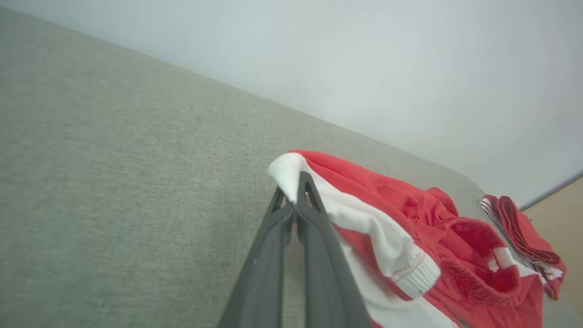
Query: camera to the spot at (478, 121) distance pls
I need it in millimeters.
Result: 626
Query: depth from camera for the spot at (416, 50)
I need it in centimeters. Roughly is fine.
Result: 46
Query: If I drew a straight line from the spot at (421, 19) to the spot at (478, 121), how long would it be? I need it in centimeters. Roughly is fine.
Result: 39
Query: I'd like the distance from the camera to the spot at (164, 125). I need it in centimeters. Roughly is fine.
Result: 20
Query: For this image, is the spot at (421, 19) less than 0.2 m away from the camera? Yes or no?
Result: No
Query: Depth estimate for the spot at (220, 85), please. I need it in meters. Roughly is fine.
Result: 0.29
